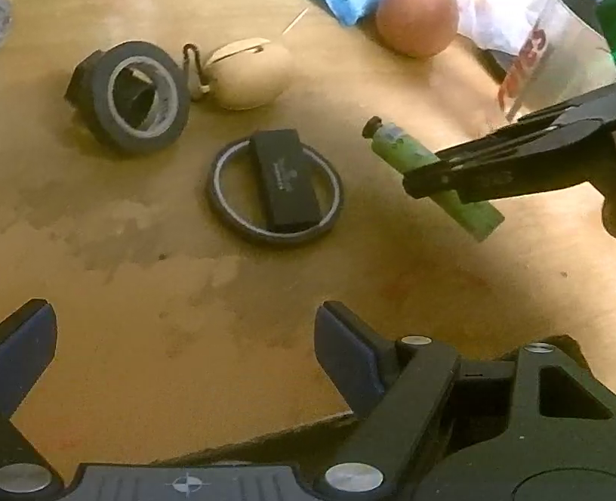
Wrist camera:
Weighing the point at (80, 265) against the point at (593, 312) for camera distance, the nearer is the point at (80, 265).
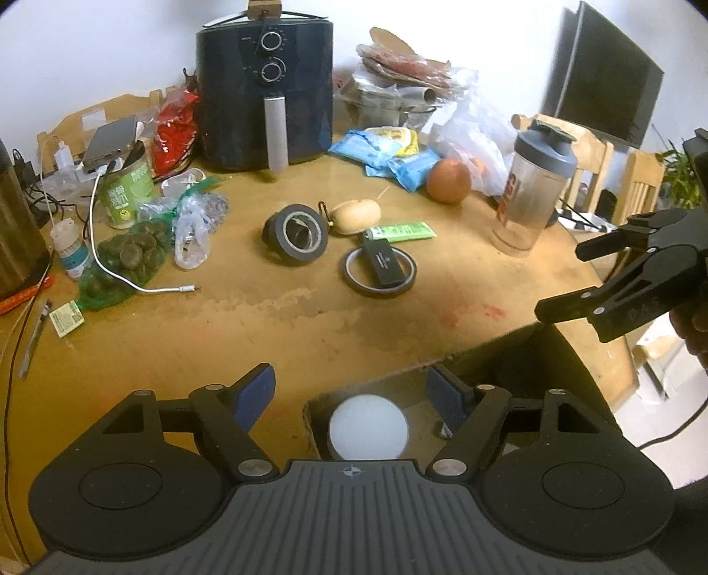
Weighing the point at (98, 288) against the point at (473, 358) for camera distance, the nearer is the point at (473, 358).
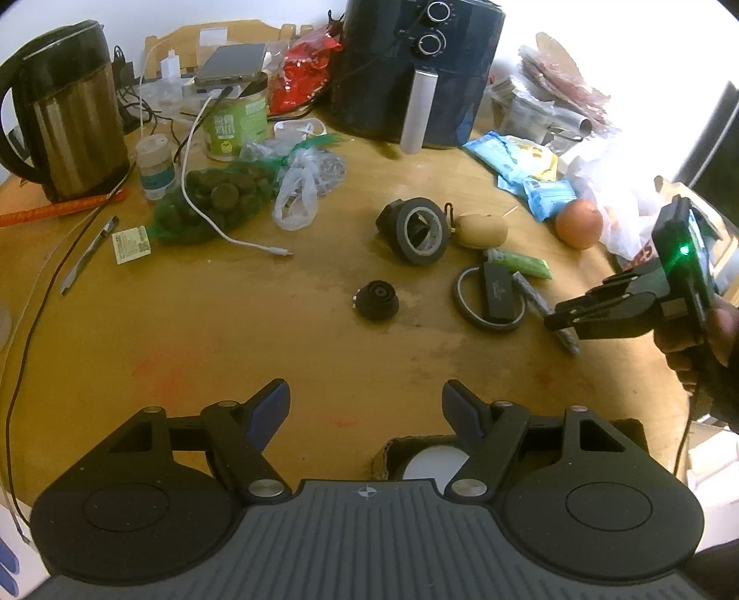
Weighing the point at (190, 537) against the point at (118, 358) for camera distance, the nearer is the point at (190, 537).
